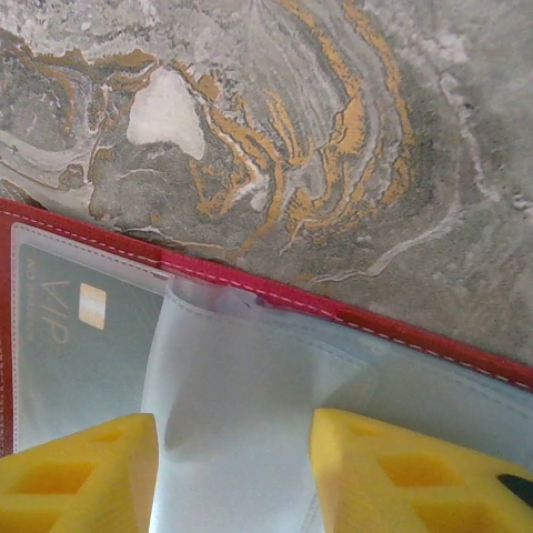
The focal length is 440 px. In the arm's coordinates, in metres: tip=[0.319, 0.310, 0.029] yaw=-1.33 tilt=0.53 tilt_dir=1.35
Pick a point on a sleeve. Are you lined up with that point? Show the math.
Sleeve: at (241, 389)
Where the gripper would land: (243, 422)
Offset right in the image: about -0.001 m
Offset up in the image: about 0.008 m
Image right, in the arm's axes = (cos(yaw), sin(yaw)) = (cos(-1.33), sin(-1.33)) = (0.238, -0.971)
Image up, in the arm's axes = (-sin(yaw), cos(yaw)) = (0.971, 0.238)
Move = offset right * image right + offset up * image up = -0.001 * (0.238, -0.971) + 0.008 * (0.971, 0.238) = (0.008, 0.003) m
Goal = tip + move = (0.319, 0.310) + (0.008, 0.003) = (0.327, 0.313) m
Distance to move = sqrt(0.008^2 + 0.003^2) = 0.009 m
Lined up (within 0.02 m)? 0.009 < 0.02, so yes
